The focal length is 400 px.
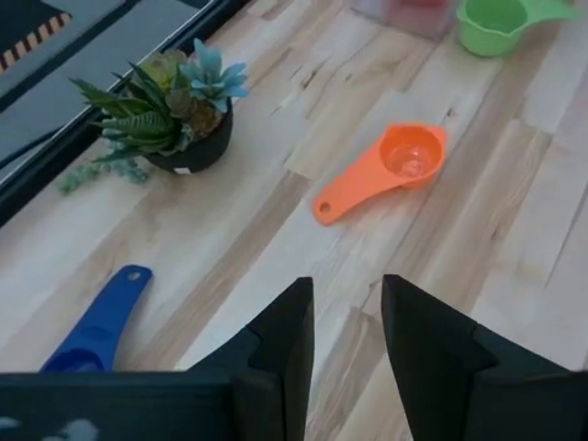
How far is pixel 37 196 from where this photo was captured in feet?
1.31

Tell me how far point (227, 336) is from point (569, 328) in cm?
27.4

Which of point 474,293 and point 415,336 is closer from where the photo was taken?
point 415,336

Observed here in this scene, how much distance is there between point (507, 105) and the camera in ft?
1.37

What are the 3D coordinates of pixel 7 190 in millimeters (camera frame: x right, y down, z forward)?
(-272, -29, 386)

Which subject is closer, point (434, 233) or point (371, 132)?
point (434, 233)

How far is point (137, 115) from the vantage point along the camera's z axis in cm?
30.7

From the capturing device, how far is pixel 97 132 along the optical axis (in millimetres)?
430

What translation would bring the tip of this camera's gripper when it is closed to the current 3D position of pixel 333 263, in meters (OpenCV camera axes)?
(0.020, 0.018, 0.237)

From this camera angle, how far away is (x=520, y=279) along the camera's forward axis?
326 mm

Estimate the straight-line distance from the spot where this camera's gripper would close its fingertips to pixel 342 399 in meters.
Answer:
0.22

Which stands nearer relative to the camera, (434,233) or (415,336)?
(415,336)

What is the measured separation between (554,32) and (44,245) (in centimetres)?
60.7

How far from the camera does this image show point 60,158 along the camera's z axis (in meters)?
0.41

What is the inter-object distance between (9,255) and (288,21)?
15.90 inches

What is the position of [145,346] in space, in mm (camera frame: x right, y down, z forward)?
(-120, 102, 324)

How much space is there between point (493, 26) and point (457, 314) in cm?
49.1

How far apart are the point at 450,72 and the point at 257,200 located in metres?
0.27

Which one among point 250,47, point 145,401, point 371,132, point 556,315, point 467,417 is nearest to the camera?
point 145,401

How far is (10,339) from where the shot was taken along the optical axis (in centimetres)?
33.4

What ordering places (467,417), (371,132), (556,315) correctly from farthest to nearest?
(371,132) → (556,315) → (467,417)

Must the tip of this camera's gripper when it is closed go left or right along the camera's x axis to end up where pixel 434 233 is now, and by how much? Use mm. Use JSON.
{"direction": "right", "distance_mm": 112}

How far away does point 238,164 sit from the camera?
1.323 feet

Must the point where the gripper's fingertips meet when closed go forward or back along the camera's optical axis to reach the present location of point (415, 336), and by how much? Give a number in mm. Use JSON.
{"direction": "back", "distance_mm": 31}

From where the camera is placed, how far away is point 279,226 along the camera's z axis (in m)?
0.37

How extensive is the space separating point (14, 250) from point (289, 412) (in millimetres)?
401

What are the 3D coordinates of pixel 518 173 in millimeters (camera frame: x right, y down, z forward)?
(219, -46, 375)
